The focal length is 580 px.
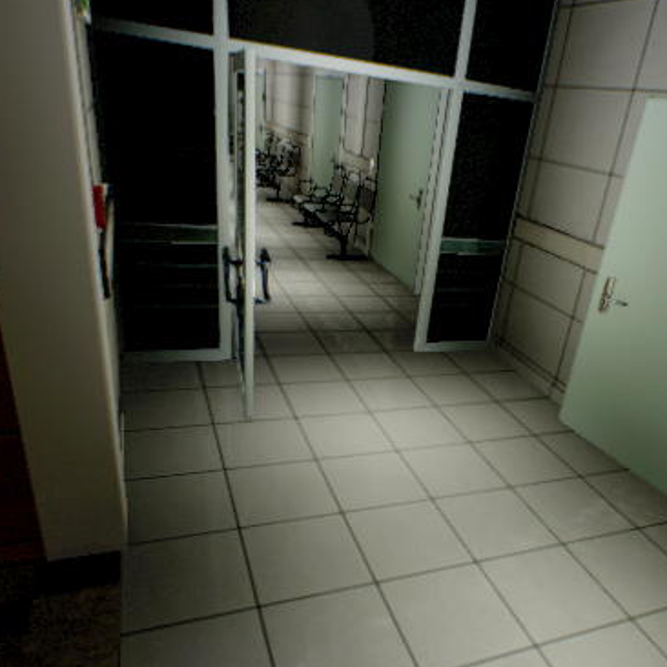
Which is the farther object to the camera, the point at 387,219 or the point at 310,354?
the point at 387,219

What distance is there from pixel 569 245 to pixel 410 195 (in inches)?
111

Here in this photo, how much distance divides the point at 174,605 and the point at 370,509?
3.41ft

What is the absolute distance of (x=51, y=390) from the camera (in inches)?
88.1

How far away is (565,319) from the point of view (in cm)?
416

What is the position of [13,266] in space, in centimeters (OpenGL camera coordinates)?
(-100, 19, -207)

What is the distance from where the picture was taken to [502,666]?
201cm

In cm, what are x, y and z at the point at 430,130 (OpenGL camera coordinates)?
(104, 204, -621)

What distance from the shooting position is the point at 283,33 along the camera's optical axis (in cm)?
391

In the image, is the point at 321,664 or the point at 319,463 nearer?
the point at 321,664

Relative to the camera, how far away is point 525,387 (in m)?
4.45

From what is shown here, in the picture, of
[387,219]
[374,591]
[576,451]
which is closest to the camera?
[374,591]

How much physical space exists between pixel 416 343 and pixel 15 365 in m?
3.31

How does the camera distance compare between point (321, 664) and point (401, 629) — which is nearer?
point (321, 664)

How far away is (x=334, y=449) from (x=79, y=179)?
6.46ft

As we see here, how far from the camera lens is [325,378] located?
171 inches

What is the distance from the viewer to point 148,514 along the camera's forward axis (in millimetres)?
2778

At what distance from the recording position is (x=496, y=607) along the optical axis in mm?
2281

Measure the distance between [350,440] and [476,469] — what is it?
2.57ft

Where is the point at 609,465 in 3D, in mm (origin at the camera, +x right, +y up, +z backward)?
(1749, -834, -3410)

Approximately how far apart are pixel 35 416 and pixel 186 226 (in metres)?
2.14

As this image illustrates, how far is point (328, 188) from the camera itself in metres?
9.71

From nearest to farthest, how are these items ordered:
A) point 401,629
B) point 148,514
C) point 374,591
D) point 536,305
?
1. point 401,629
2. point 374,591
3. point 148,514
4. point 536,305
